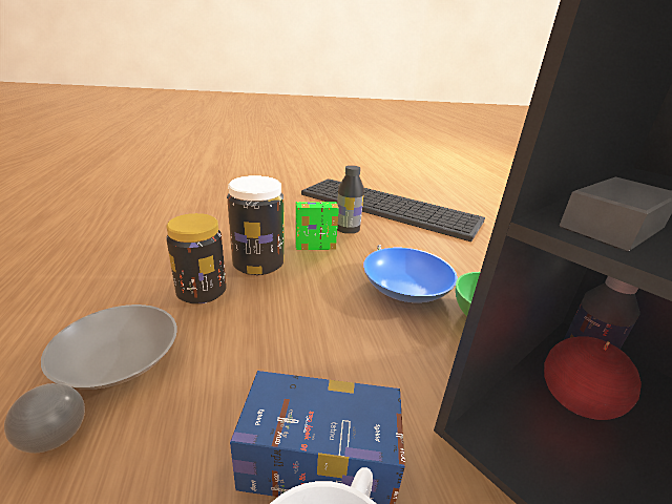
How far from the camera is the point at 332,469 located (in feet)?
0.93

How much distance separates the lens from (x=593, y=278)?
48.4cm

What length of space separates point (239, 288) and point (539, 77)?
0.47 meters

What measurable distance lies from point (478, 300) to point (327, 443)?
0.531 ft

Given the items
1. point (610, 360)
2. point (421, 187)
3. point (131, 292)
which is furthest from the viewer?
point (421, 187)

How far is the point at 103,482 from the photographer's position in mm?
311

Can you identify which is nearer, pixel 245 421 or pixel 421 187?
pixel 245 421

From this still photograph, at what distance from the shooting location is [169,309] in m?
0.52

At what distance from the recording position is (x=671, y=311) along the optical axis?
0.43 m

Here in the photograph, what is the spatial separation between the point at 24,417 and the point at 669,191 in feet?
1.70

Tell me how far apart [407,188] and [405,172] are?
0.528ft

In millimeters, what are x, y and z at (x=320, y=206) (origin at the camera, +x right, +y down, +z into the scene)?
(-27, -82, 661)

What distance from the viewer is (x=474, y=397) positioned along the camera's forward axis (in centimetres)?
38.3

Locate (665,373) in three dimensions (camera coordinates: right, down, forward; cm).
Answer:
(40.2, 14.8, 45.0)

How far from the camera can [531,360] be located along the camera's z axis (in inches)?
18.01

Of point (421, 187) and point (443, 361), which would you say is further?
point (421, 187)

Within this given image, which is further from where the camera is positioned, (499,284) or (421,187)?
(421,187)

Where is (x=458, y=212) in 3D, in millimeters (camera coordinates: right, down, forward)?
(288, -93, 866)

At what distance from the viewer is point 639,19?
0.841 feet

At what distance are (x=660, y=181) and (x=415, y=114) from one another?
7.153 ft

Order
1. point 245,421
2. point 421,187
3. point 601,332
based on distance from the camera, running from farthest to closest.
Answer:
point 421,187, point 601,332, point 245,421

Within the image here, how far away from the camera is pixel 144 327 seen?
1.530 feet

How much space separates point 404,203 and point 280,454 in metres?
0.71
